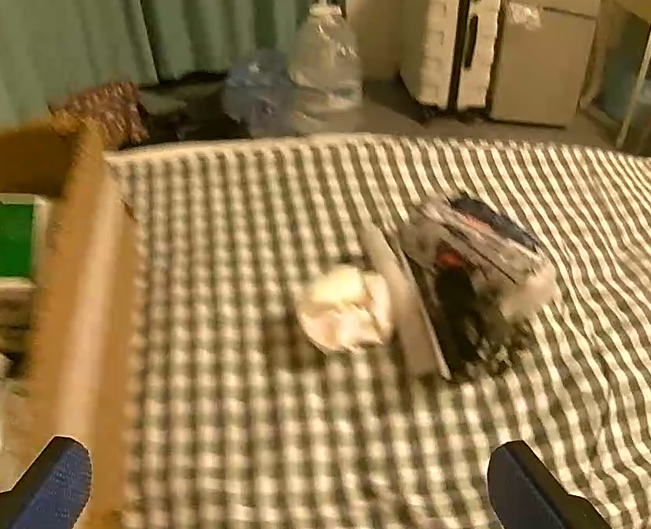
Q: Estimate the distance between the camera and the brown cardboard box at (80, 318). Roughly is fine. Say it as you would aloud.
A: Twenty-two centimetres
Q: Camera distance of the checked cloth at (308, 475)? Roughly is fine. Say it as you would aloud.
A: Twenty-seven centimetres
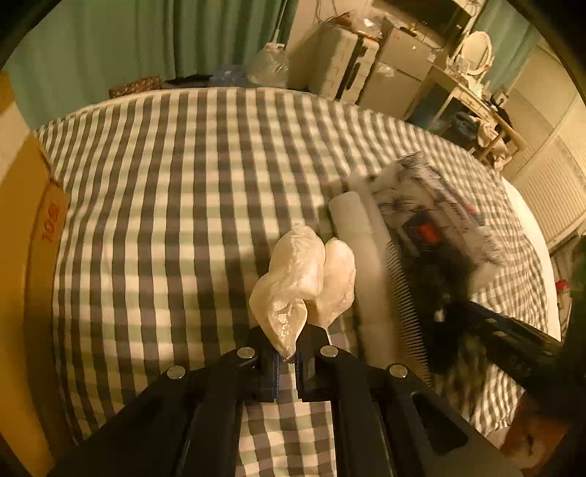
Q: Estimate the distance between the camera and the crumpled white plastic pouch at (300, 272). Roughly is fine. Say it as you would aloud.
A: Ten centimetres
Q: Camera distance of the white roll at (352, 217)? Roughly is fine. Say it as you would aloud.
A: Fourteen centimetres
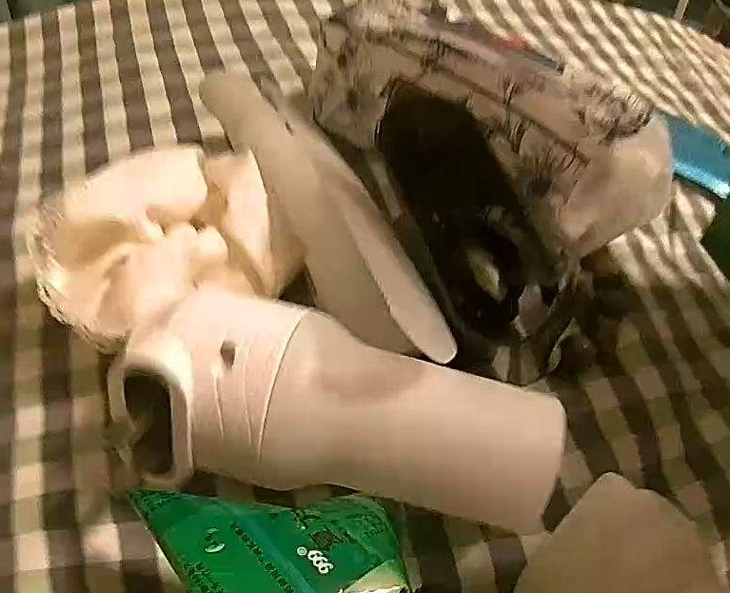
Q: Estimate the distance between the camera and the spot at (198, 373). Roughly is fine. Say it as you would aloud.
A: Eleven centimetres
Q: Camera distance of the white bottle at (340, 408)? Roughly is fine. Say it as you would aloud.
A: Eleven centimetres
